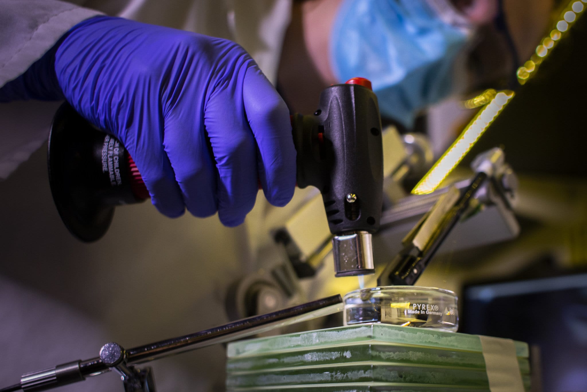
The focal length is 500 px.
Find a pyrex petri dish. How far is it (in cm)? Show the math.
Location: (403, 307)
Opposite edges: (345, 304), (458, 311)
Size in the image = sqrt((458 - 345)^2 + (311 - 304)^2) = 113 px
Physical size: about 5.9 cm
Distance from the camera = focal length * physical size / size in the image = 500 * 5.9 / 113 = 26.1 cm
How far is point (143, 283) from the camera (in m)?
0.378
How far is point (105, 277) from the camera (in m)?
0.360
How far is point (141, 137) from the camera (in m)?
0.303
